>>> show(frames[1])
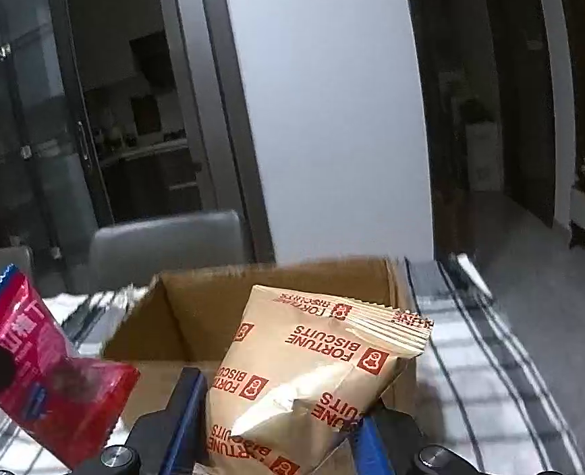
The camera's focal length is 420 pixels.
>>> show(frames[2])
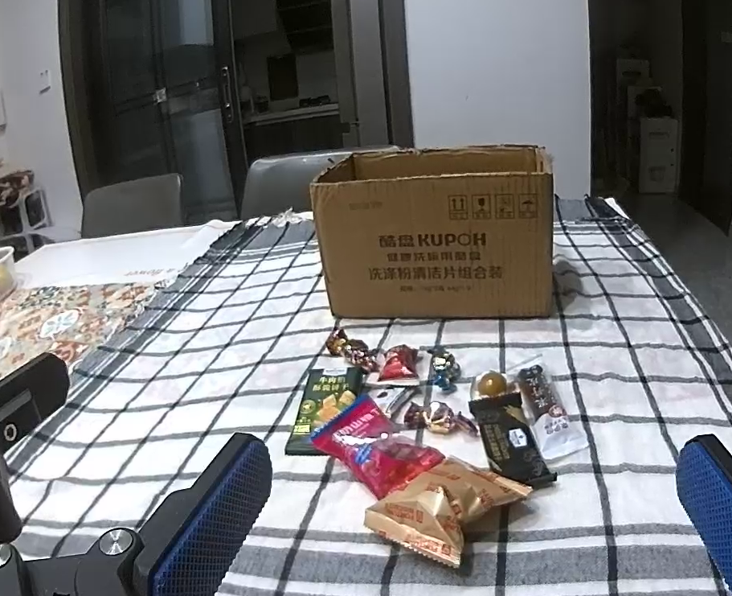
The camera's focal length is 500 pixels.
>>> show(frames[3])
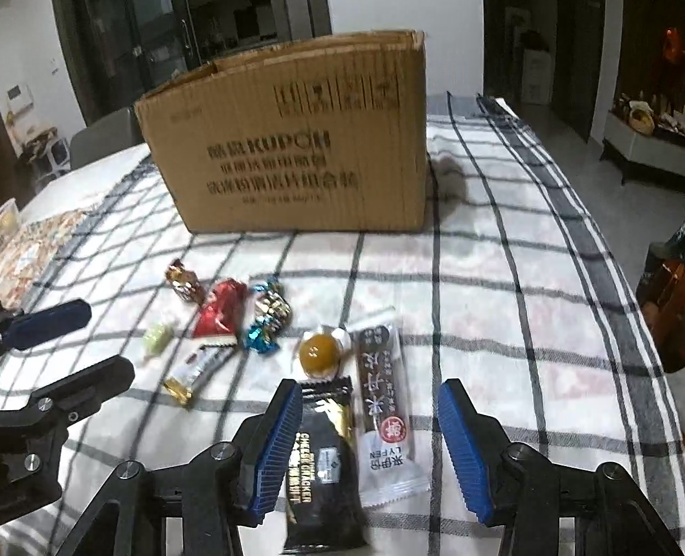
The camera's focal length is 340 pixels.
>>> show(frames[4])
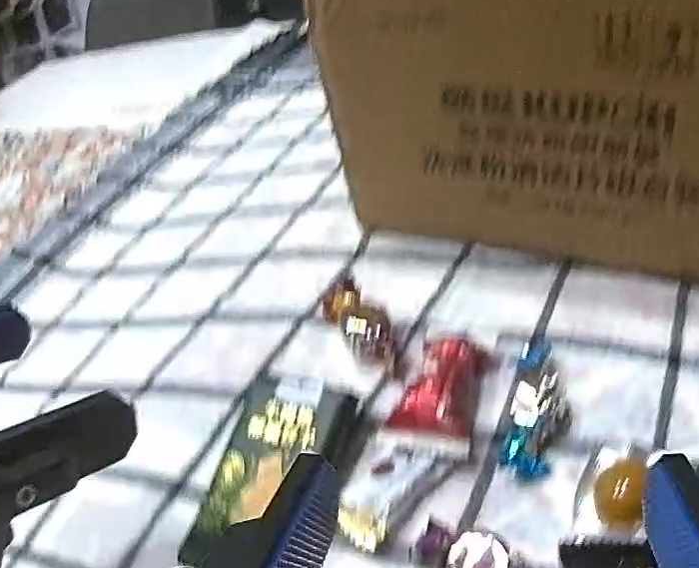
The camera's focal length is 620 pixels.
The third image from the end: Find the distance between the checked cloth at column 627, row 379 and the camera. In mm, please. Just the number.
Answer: 361
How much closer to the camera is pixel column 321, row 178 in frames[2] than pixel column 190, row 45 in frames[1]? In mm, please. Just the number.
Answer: 969
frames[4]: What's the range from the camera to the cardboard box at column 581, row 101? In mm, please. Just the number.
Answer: 228
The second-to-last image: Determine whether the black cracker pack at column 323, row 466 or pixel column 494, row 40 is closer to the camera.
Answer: black cracker pack at column 323, row 466
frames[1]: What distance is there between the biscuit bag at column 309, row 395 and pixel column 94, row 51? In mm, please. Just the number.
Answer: 4117
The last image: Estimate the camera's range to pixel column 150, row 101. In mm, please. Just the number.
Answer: 678
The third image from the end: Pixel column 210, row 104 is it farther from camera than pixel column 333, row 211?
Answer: Yep
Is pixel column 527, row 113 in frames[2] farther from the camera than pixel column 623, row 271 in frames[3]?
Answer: Yep
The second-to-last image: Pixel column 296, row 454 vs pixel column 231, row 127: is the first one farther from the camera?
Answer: Nope
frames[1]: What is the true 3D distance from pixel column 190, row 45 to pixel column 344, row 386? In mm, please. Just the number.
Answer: 1643
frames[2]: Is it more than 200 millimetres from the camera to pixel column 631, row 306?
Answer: Yep
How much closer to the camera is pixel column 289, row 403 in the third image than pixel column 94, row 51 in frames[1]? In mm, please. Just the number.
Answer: 3202
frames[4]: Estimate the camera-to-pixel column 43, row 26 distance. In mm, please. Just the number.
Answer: 1941
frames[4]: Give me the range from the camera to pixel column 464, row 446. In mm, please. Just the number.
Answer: 215
